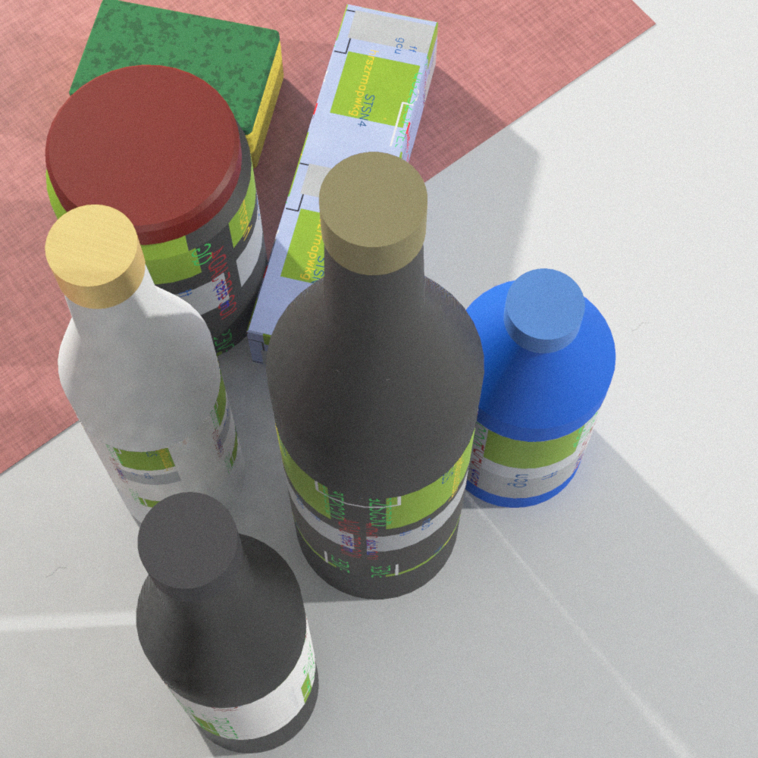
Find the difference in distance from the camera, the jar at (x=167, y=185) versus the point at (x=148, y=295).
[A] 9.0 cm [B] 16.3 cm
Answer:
A
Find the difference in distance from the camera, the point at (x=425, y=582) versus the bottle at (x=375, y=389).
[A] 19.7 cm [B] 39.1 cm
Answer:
A
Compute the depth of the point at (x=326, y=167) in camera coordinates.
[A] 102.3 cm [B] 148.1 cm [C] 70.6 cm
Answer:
C
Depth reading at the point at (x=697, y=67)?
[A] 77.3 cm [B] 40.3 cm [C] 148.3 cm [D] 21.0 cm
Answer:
A
